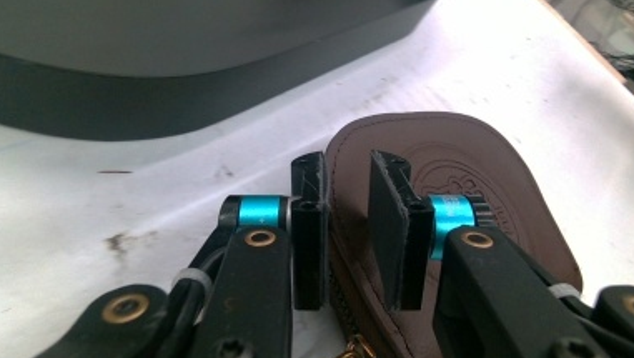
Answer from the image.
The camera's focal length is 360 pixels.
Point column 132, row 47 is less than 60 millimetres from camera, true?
nope

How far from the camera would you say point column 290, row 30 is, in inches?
7.1

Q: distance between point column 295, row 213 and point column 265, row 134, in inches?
2.8

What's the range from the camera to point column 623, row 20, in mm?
3367

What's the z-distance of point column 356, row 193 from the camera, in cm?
10.2

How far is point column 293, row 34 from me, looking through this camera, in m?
0.180

